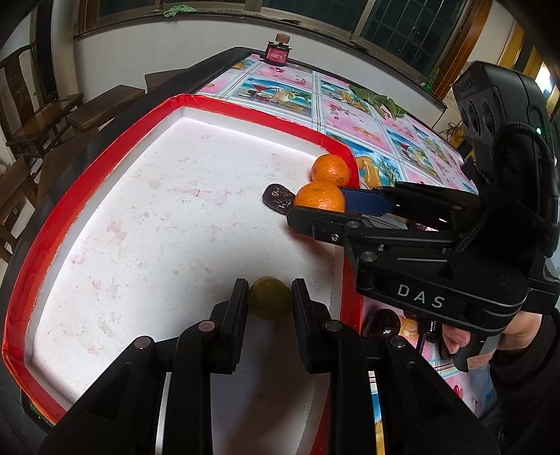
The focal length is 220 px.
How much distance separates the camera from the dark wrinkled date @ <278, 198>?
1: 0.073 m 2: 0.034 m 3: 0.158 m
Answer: 3
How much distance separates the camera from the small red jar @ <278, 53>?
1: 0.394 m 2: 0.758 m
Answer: 1
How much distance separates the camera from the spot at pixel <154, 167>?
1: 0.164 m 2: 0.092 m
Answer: 1
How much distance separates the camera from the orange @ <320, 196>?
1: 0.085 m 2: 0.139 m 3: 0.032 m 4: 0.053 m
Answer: 2
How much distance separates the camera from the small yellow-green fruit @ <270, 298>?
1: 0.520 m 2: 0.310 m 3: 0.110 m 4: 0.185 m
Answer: 3
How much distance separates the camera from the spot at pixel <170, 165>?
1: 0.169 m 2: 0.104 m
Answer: 1
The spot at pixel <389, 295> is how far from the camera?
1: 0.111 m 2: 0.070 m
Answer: 2
